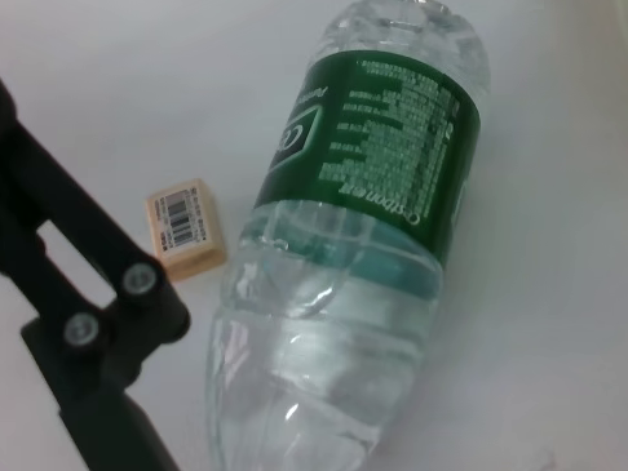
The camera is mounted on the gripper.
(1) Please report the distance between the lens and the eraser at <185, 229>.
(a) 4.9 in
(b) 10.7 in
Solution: (b) 10.7 in
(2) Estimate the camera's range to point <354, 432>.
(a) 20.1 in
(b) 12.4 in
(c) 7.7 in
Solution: (c) 7.7 in
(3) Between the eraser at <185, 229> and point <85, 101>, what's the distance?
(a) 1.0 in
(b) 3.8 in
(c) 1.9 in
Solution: (b) 3.8 in
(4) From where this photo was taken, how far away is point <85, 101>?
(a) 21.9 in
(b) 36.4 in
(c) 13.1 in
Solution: (c) 13.1 in
